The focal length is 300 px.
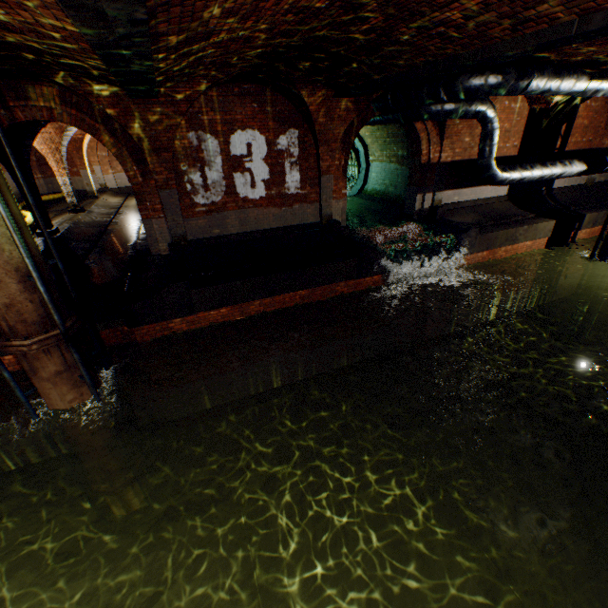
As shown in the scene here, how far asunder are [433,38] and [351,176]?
13.7m

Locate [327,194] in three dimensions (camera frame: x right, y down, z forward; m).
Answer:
(0.80, -3.78, 10.48)

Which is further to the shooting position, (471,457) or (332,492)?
(471,457)

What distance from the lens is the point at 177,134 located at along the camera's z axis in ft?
27.2

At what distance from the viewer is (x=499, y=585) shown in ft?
21.4

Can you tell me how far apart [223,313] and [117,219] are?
12.5 metres

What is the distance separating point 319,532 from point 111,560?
500 centimetres

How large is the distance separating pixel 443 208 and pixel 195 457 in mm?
12549

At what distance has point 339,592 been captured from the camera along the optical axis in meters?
6.67

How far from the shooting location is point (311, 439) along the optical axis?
9.69m

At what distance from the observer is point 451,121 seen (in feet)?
35.0

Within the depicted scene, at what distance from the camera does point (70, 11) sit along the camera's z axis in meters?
2.25

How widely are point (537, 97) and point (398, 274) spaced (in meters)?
8.90

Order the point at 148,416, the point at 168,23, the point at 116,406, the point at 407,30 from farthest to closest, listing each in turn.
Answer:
the point at 148,416 → the point at 116,406 → the point at 407,30 → the point at 168,23

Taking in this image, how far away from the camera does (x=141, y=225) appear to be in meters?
15.4

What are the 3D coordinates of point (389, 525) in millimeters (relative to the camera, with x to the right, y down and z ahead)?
(2193, 5658, 7754)

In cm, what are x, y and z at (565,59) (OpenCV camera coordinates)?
(573, -536, 666)

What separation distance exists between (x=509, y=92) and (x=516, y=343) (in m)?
10.3

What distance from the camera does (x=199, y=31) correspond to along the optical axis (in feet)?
12.0

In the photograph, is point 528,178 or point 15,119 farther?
point 528,178

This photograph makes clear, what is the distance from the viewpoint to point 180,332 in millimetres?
8430

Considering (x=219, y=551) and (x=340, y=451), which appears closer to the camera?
(x=219, y=551)

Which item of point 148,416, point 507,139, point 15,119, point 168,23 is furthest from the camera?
point 507,139
